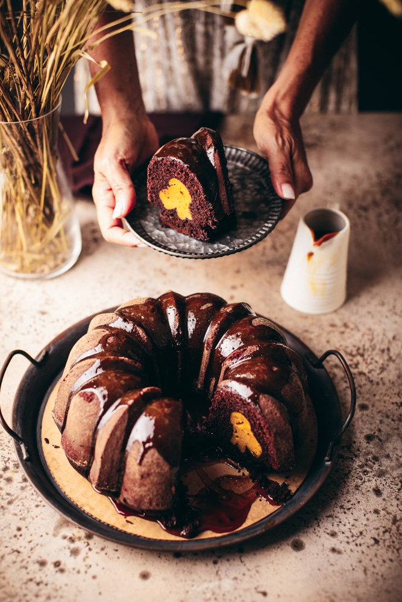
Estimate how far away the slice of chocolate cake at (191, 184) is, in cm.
80.0
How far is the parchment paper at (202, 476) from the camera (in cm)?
74.8
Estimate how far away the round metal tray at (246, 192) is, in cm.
83.6
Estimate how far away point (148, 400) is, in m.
0.748
